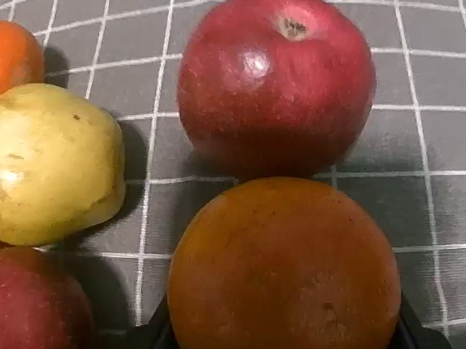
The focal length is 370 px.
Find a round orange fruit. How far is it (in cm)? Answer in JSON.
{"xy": [285, 292], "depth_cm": 8.0}
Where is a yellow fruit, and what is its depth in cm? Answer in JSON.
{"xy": [35, 166], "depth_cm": 9.8}
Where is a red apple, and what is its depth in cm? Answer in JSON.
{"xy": [275, 73], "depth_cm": 9.7}
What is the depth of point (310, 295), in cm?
8.1
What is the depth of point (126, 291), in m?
0.14
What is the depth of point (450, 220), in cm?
14.3
